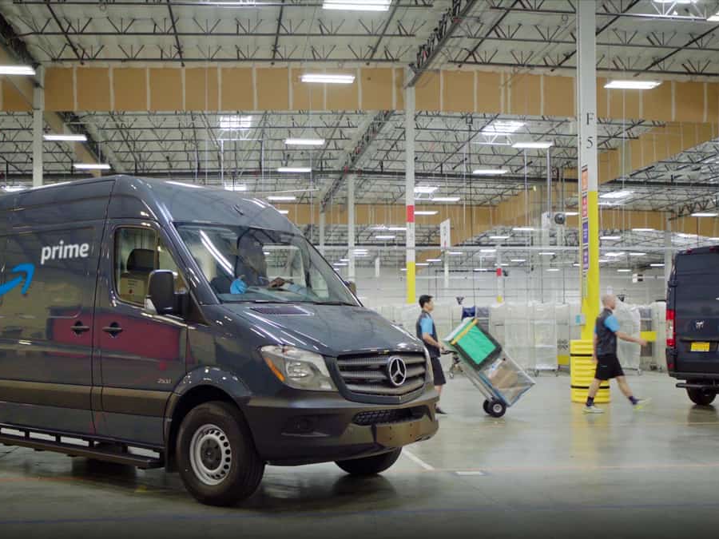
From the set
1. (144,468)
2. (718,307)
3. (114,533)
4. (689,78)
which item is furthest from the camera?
(689,78)

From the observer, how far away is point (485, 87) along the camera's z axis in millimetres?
22814

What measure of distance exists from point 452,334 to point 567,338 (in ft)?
37.8

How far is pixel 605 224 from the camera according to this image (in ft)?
128

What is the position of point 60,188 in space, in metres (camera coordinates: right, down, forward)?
(-2.59, -0.70, 7.04)

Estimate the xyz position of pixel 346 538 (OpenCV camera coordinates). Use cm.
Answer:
(-8, 160, 491)

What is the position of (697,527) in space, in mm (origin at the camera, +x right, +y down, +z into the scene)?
(2092, 1601, 5185)

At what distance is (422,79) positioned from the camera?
2268 cm

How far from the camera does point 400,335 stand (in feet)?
20.6

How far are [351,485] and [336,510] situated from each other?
2.95 ft

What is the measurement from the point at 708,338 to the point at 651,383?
6354 mm

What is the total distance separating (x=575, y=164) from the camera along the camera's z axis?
3466 centimetres

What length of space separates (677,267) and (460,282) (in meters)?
42.2

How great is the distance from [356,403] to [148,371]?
1.59 metres

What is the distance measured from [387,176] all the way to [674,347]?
72.5ft

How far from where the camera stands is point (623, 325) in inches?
818

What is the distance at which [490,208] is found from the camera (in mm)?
41992

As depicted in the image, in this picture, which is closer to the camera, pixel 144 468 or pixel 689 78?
pixel 144 468

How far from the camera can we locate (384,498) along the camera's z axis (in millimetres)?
6060

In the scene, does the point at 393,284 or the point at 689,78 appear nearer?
the point at 689,78

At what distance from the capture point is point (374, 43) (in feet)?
72.5

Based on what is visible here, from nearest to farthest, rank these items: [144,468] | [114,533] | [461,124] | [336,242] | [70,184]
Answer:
[114,533], [144,468], [70,184], [461,124], [336,242]

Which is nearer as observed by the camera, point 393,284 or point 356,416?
point 356,416
